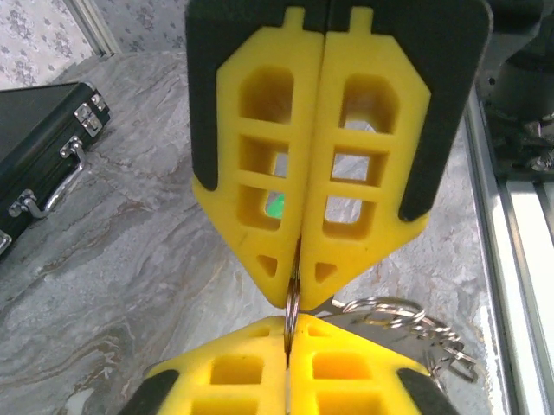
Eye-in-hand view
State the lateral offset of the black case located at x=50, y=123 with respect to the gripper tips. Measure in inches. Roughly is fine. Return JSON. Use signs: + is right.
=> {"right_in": -11}
